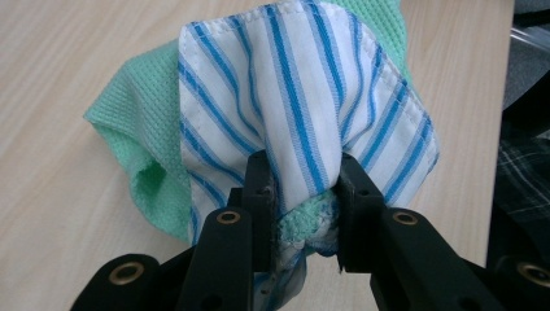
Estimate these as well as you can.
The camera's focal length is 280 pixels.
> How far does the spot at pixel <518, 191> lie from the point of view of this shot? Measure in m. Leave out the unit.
0.268
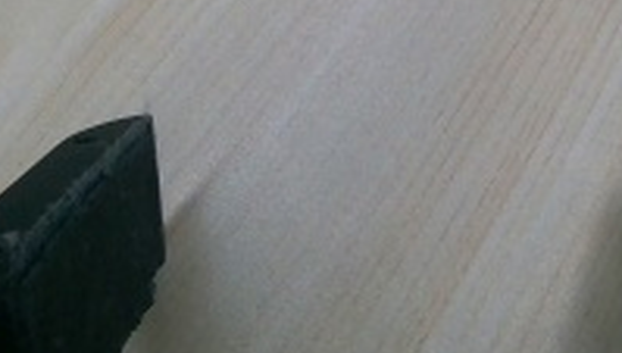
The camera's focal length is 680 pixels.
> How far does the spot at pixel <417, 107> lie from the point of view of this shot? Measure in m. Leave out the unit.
0.113
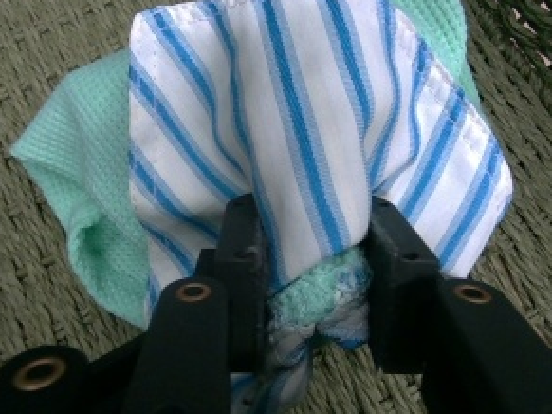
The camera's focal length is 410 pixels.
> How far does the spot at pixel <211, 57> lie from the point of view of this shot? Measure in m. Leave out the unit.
0.095
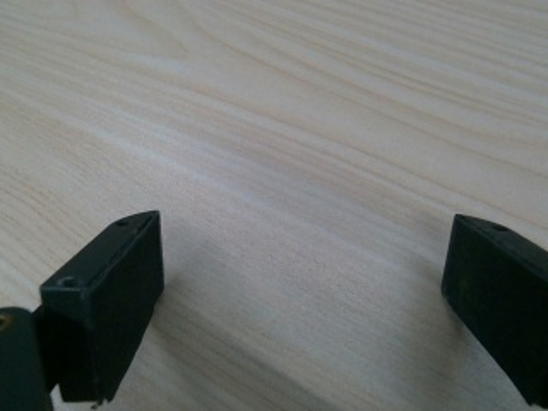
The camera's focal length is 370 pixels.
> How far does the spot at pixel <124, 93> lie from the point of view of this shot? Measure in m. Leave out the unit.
0.138
